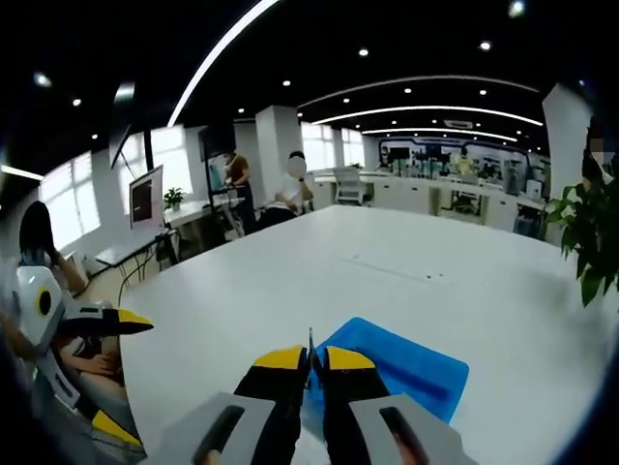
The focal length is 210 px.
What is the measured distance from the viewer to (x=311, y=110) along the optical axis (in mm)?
4077

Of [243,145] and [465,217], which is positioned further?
[243,145]

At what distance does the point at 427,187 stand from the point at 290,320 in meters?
2.348

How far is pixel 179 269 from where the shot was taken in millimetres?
569

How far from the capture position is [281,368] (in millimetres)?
76

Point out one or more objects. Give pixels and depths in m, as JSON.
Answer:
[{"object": "blue container", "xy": [411, 366], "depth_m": 0.201}]

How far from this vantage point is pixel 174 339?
0.291 meters

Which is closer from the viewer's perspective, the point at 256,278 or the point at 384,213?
the point at 256,278

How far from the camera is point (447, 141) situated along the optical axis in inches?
152.41

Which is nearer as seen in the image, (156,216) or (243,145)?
(156,216)

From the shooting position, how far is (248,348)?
0.934ft

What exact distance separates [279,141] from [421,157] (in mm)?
3411

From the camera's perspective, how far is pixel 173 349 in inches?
10.57

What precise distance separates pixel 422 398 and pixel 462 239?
60.1cm

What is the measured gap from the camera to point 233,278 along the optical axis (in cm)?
49.6

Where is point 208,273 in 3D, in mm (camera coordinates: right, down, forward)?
(-299, 79, 531)

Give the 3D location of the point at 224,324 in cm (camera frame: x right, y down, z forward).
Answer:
(-16.4, 14.5, 33.9)

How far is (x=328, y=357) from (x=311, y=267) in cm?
42.8
